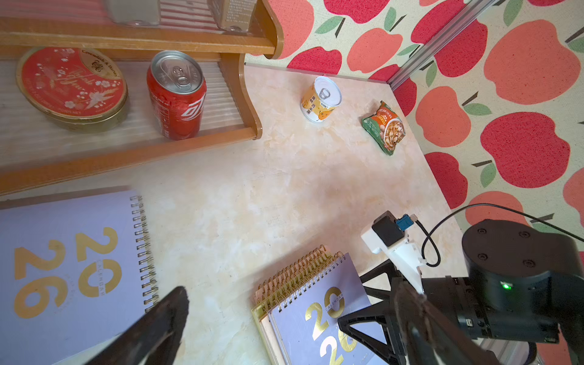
Operator: Counting pixel columns from the left edge, does the green snack packet seen at <384, 126> sit in a higher-numbered column than the cola can seen at <177, 85>?
Robot: yes
Operator: Is the horizontal gap from the cola can seen at <177, 85> to the right edge bigger than half the image width?
Robot: yes
Operator: If a lamp at the camera lit two equally pale objects, which would get more light, the green snack packet seen at <384, 126> or the cola can seen at <177, 85>?
Robot: the cola can
Operator: If the green snack packet seen at <384, 126> were shoved to the left across the picture, would it head toward the middle or the edge?
Robot: the middle
Operator: If a depth cutoff kept only the closer of the green snack packet seen at <384, 126> and the cola can seen at <177, 85>, would the green snack packet seen at <384, 126> be kept?
Robot: no
